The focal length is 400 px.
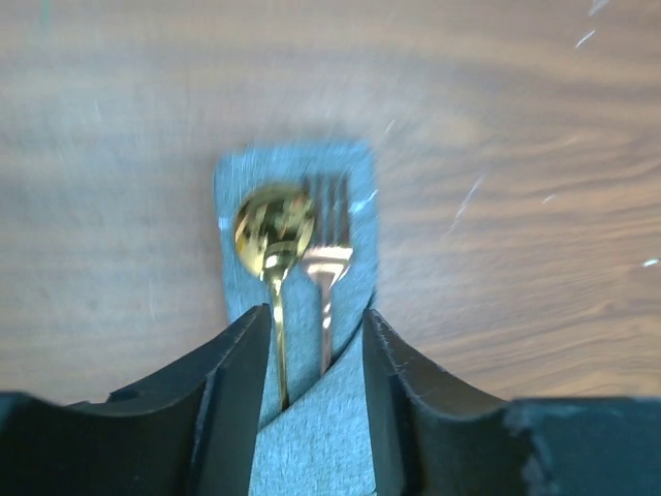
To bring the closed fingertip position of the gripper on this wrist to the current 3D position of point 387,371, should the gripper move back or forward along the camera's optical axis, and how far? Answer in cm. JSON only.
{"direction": "back", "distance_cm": 6.0}

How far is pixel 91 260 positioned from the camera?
0.690 ft

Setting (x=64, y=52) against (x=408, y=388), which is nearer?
(x=408, y=388)

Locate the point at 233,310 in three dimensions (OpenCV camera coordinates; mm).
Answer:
(-53, 30, 205)

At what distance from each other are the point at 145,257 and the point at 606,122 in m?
0.296

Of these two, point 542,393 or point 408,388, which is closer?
point 408,388

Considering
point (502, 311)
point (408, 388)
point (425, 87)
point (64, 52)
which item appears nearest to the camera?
point (408, 388)

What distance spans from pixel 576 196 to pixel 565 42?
96mm

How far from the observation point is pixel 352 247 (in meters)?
0.208

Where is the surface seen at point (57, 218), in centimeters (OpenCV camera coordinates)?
(-14.2, -1.7, 20.3)

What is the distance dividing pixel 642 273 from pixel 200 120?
1.046 feet

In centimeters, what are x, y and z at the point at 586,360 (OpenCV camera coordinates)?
(18.7, 8.1, 29.9)

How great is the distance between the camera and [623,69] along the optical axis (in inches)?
9.99

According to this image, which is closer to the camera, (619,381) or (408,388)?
(408,388)

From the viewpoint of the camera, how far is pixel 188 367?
0.089 metres

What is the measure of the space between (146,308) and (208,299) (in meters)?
0.033

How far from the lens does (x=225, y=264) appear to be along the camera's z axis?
200mm

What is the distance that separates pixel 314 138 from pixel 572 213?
0.593ft

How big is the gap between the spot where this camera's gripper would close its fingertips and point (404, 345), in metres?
0.050

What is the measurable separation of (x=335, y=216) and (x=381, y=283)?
7.0cm

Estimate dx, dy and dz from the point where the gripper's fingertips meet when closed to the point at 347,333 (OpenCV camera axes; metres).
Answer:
(0.014, 0.020, 0.069)

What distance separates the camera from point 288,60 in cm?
21.0

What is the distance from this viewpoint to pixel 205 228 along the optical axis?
0.219 metres

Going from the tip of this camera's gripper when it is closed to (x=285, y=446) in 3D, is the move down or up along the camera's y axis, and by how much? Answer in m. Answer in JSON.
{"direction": "down", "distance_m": 0.086}

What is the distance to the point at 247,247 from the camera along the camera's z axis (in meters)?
0.190

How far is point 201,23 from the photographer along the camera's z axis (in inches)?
7.80

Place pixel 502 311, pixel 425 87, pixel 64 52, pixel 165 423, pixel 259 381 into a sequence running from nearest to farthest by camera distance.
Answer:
pixel 165 423 < pixel 259 381 < pixel 64 52 < pixel 425 87 < pixel 502 311
